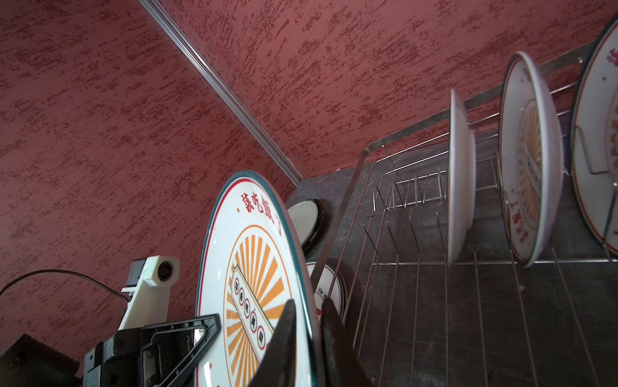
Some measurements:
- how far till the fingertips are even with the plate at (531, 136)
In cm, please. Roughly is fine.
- That'd be 13 cm.
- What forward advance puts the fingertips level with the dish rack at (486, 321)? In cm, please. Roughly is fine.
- Still 8 cm.
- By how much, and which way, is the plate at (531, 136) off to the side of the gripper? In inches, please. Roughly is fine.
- 8 in to the right, roughly.
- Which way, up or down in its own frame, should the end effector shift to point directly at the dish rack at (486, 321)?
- It's down in the gripper's frame.
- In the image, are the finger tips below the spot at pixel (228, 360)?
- No.
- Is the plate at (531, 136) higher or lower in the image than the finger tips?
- The plate at (531, 136) is higher in the image.
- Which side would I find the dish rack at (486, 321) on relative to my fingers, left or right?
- Looks like right.
